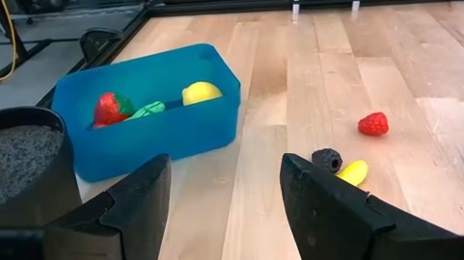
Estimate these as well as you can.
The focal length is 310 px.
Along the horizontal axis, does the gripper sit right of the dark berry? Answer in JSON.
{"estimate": false}
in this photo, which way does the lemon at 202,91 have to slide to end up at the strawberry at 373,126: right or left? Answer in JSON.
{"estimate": "right"}
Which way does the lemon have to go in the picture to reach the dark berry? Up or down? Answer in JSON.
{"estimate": "down"}
